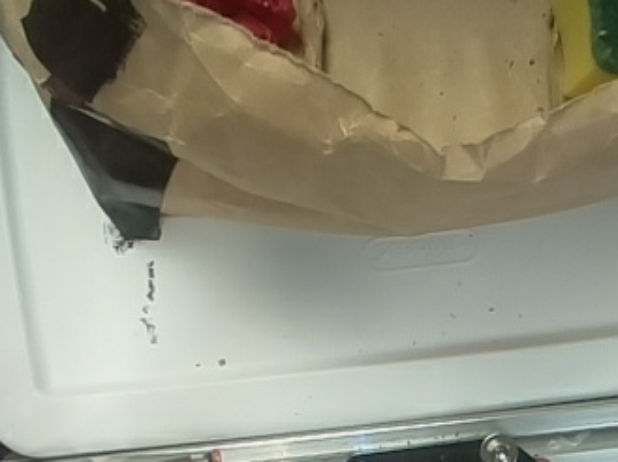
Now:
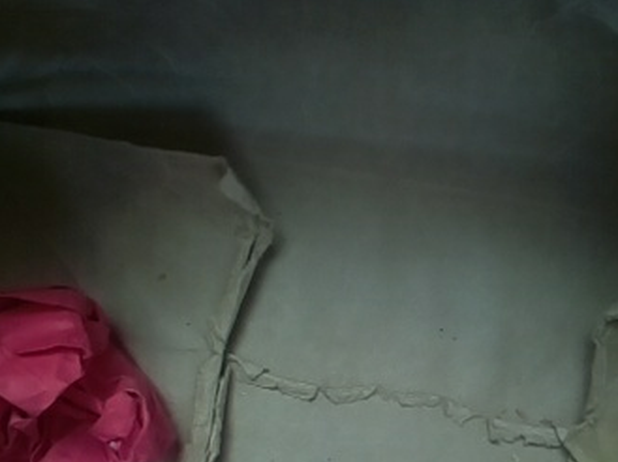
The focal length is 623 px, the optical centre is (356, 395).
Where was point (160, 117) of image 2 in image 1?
out of view
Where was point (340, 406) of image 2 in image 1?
out of view
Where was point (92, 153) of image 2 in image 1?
out of view
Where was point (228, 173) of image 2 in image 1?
out of view
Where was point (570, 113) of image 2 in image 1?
out of view
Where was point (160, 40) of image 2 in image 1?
out of view
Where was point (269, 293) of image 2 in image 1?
out of view
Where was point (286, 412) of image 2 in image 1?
[358, 2]
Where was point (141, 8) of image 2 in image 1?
out of view
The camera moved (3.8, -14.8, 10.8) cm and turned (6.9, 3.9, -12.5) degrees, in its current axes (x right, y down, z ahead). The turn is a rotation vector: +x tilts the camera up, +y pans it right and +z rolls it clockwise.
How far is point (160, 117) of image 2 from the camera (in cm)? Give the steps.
Same point in image 1: out of view, so can't triangulate
Estimated depth ≈ 18.9 cm
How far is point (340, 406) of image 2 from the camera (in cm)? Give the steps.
Same point in image 1: out of view, so can't triangulate
Estimated depth ≈ 19.0 cm
